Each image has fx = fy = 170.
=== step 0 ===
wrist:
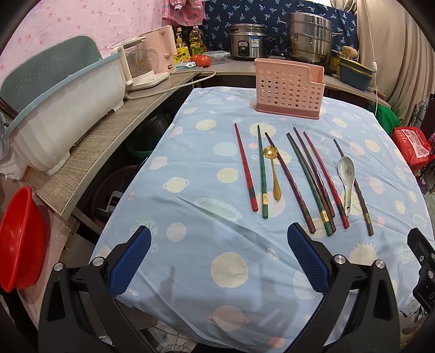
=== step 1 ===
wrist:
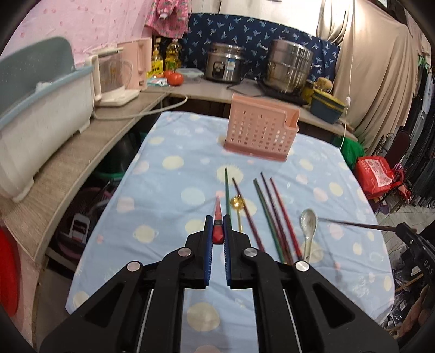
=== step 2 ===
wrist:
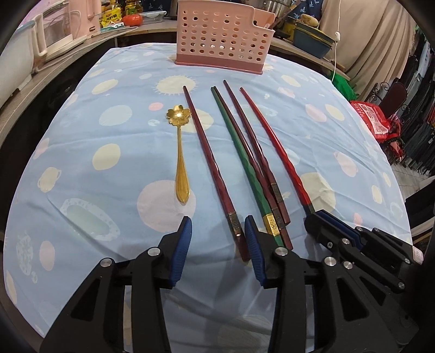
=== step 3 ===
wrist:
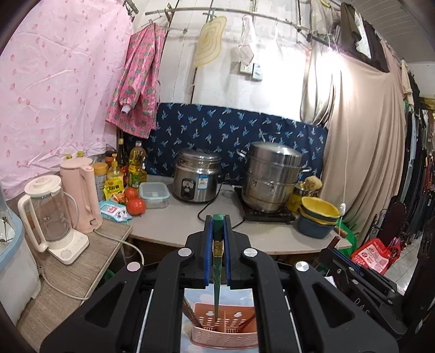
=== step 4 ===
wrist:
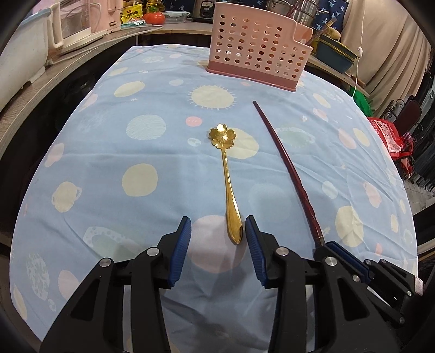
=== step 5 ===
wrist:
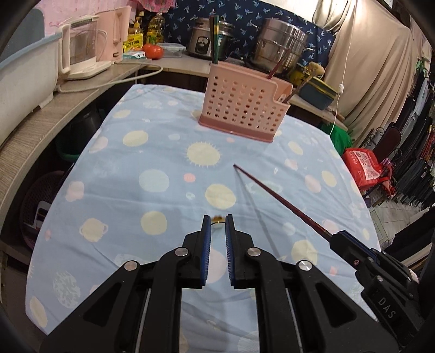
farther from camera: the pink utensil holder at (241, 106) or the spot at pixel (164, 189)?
The pink utensil holder at (241, 106).
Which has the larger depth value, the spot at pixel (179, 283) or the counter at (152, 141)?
The counter at (152, 141).
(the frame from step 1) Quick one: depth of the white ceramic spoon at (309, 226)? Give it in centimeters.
29.7 centimetres.
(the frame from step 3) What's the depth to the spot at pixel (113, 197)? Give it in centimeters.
67.4 centimetres.
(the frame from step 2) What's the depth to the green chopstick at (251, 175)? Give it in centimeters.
15.6 centimetres.
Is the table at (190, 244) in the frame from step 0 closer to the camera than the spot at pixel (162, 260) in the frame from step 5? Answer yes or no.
No.
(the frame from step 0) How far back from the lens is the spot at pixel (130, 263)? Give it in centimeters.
7.5 centimetres.
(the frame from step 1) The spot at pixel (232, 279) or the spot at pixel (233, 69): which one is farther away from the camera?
The spot at pixel (233, 69).
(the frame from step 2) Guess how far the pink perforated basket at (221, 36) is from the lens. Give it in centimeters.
23.0 centimetres.
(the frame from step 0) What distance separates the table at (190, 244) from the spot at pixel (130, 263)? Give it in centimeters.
14.2 centimetres.
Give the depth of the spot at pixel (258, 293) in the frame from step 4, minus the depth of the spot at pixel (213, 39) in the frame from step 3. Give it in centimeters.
-63.1 centimetres.
